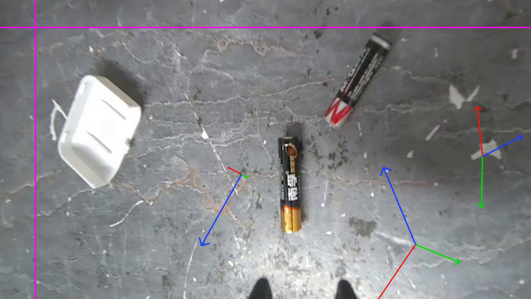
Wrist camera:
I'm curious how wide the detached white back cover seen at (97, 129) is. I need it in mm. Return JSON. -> {"answer_mm": 41}
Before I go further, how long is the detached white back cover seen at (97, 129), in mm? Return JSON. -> {"answer_mm": 58}
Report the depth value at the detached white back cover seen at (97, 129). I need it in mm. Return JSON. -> {"answer_mm": 186}
